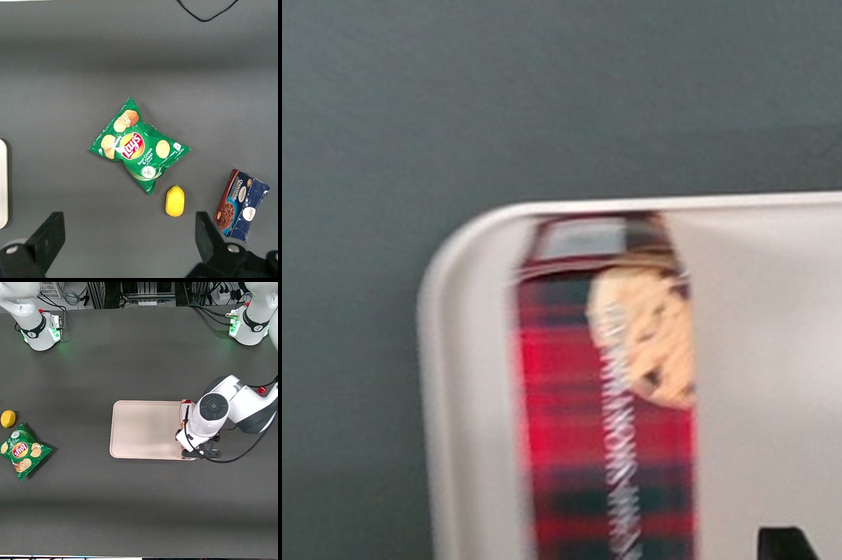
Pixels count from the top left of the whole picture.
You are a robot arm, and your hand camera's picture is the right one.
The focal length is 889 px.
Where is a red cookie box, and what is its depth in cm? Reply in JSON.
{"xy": [609, 538], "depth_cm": 19.5}
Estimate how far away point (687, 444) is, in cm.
19.3
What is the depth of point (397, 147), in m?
0.26
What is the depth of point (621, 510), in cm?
19.4
